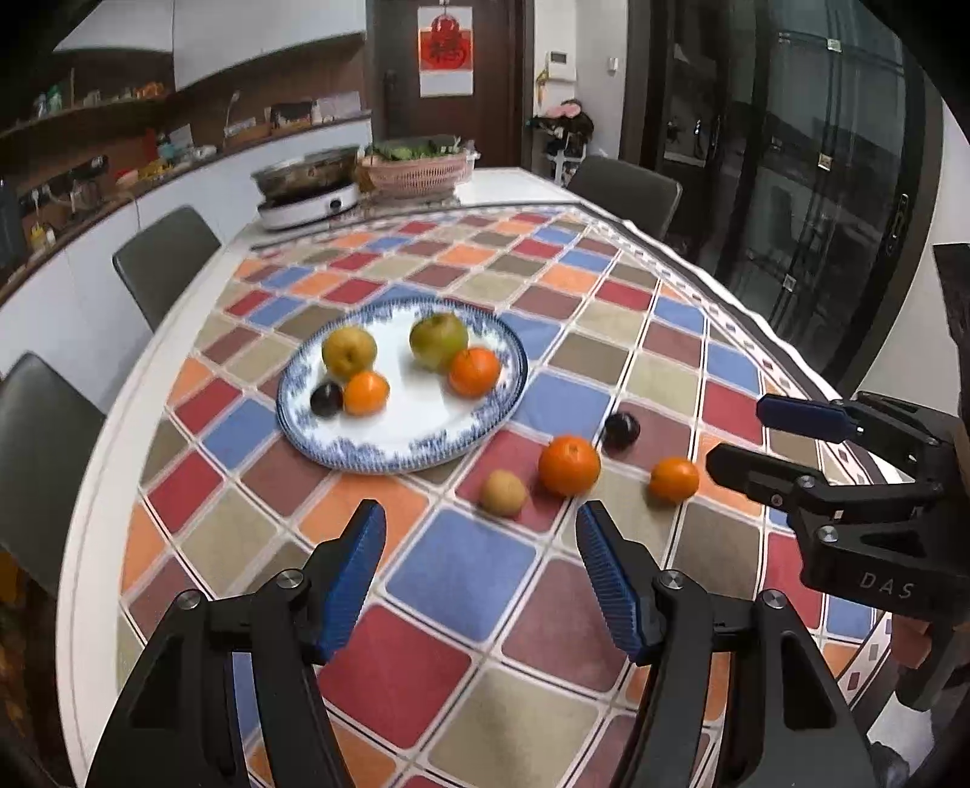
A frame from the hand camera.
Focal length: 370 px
Is the small tan fruit at (x=503, y=493) more than 6.6 centimeters wide, edge to edge?
Options: Yes | No
No
The blue-and-white plate at (x=425, y=425) is how far from the camera?
Options: 28 centimeters | 56 centimeters
28 centimeters
Which one is closer to the lens, the small tan fruit at (x=503, y=493) or the green apple at (x=439, y=337), in this image?
Options: the green apple | the small tan fruit
the small tan fruit
